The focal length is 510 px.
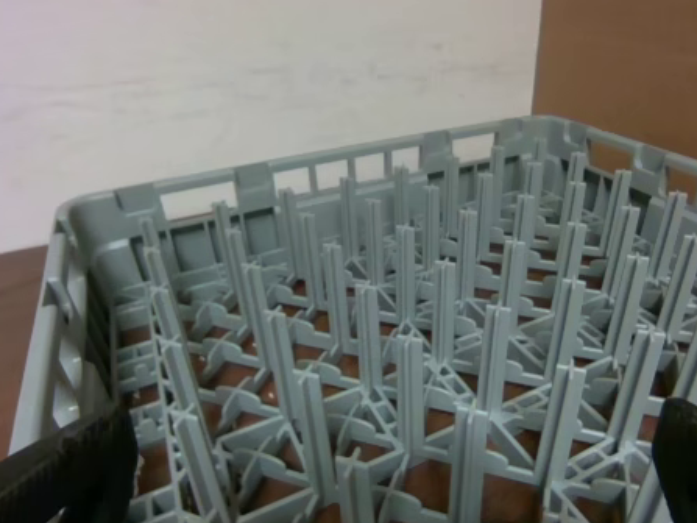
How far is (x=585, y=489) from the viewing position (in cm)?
24.3

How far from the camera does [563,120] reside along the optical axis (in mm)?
513

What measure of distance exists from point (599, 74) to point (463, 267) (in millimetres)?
344

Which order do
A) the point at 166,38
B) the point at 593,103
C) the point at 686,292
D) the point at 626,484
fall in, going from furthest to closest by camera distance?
the point at 593,103 > the point at 166,38 > the point at 686,292 > the point at 626,484

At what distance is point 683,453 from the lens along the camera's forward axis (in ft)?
0.250

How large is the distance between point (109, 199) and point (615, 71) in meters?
0.526

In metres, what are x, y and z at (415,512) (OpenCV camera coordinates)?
(0.033, 0.122, 0.244)

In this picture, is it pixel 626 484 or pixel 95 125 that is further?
pixel 95 125

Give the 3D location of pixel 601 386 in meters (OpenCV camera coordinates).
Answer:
(0.159, 0.079, 0.304)

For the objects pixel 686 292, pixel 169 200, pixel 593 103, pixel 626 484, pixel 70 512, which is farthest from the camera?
pixel 593 103

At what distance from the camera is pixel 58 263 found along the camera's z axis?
322 millimetres

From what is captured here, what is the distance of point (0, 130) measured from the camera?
50.6cm

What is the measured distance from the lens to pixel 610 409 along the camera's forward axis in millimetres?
297

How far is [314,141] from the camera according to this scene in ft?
2.011

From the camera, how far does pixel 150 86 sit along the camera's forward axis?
0.531 metres

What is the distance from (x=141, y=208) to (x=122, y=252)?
4.0cm

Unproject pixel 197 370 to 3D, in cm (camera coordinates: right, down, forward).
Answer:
(-10.2, 7.5, 35.8)

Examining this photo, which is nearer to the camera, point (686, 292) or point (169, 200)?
point (686, 292)

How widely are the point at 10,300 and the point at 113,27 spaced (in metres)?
0.268

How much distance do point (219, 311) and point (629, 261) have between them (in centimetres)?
29.1

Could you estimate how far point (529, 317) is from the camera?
0.381 m

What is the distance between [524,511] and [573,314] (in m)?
0.119

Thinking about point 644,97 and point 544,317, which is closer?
point 544,317
